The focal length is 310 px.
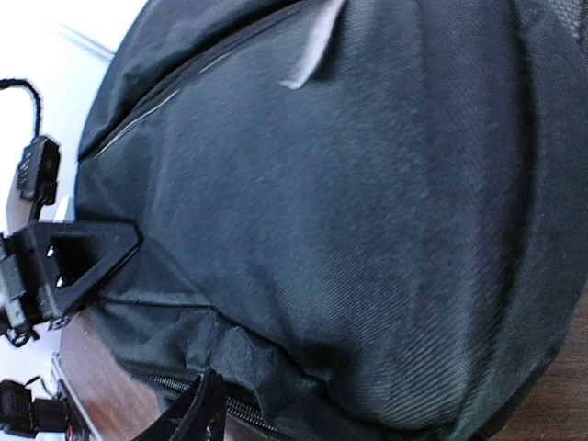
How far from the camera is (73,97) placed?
1.801 feet

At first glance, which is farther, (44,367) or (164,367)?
(44,367)

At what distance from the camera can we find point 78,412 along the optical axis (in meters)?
0.322

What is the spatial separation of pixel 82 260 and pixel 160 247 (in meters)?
0.064

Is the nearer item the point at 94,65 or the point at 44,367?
the point at 44,367

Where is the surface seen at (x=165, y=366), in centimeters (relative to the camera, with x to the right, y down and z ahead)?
(-7.5, 8.4, 15.2)

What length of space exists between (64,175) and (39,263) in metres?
0.543

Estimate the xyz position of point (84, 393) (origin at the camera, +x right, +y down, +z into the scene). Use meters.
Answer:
(-0.326, 0.266, 0.343)

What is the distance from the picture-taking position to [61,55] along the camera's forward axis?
0.510m

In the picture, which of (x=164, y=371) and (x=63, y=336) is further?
(x=63, y=336)

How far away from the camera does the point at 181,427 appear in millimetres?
61

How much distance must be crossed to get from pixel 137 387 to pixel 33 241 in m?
0.181

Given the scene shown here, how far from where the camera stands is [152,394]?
0.755 ft

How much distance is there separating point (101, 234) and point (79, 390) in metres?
0.387

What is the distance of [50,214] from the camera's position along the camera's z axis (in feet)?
1.724

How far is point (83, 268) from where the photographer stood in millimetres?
177

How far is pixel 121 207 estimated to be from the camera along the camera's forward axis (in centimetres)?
19.9
